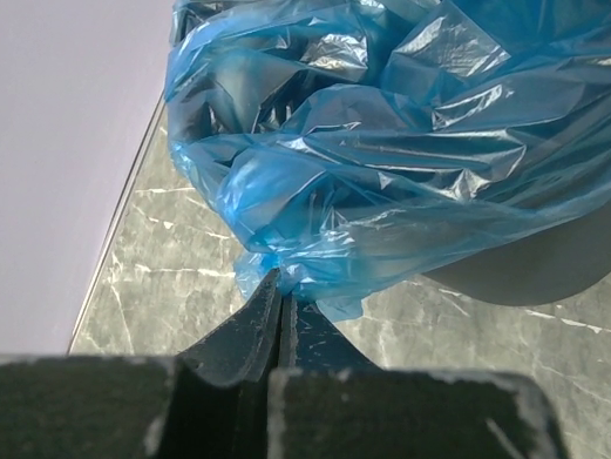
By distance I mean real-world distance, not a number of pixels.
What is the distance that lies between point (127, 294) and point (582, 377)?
1.555 feet

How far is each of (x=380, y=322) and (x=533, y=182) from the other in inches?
10.89

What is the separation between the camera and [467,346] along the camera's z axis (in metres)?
0.327

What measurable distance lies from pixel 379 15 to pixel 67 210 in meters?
0.533

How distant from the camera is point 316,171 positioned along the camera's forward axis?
0.382 ft

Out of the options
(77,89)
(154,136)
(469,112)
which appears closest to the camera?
(469,112)

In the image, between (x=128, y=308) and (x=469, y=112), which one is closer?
(x=469, y=112)

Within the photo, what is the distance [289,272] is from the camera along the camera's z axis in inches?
5.01

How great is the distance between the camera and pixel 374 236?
0.381ft

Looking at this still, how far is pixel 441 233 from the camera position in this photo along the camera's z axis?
115mm

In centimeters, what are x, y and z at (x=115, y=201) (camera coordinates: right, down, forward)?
(-26.7, -4.0, 64.5)

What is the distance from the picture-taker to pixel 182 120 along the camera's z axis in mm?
164

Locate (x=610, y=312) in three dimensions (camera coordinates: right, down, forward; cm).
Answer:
(19.3, 5.3, 28.7)

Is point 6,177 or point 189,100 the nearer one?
point 189,100

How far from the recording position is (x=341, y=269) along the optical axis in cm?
12.2

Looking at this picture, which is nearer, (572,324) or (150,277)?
(572,324)

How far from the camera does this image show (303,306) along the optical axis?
111 mm

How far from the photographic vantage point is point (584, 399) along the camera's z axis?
0.921ft

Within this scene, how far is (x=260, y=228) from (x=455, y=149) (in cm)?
5.3

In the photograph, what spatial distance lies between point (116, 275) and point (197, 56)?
469mm

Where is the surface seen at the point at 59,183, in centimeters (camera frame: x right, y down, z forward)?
(-31.0, -5.8, 57.5)

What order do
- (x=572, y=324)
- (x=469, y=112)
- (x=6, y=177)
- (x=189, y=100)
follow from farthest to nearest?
(x=6, y=177), (x=572, y=324), (x=189, y=100), (x=469, y=112)

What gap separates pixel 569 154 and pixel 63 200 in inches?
23.89
